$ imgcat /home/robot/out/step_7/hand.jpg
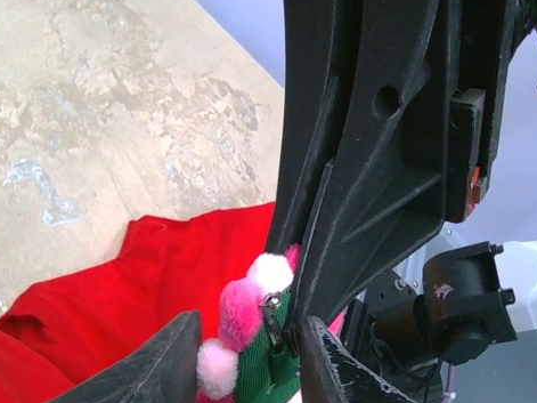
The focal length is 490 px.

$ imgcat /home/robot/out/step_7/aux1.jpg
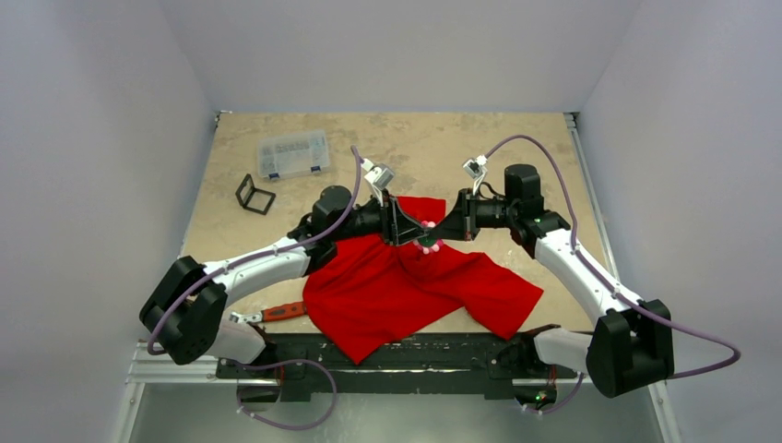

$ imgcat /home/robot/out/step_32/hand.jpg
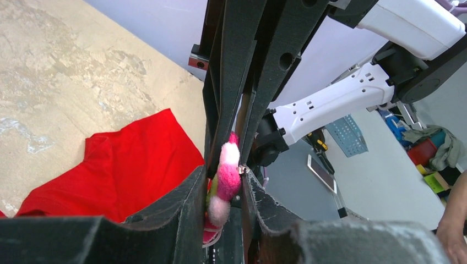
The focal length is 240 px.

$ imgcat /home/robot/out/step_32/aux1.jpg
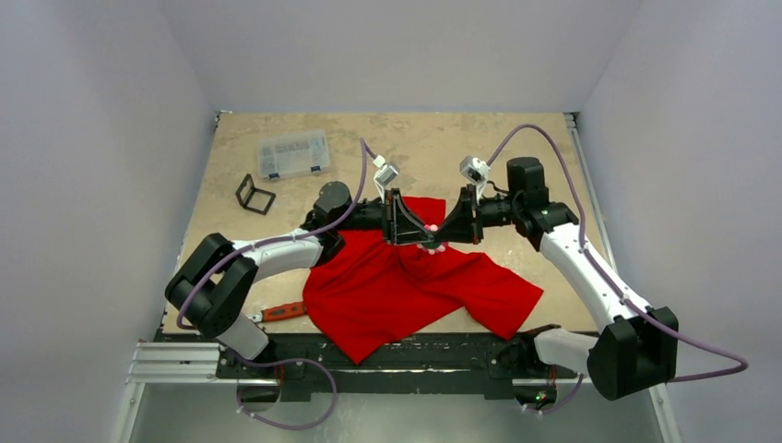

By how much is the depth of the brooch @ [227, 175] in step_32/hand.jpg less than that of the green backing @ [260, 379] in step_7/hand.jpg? 2.6 cm
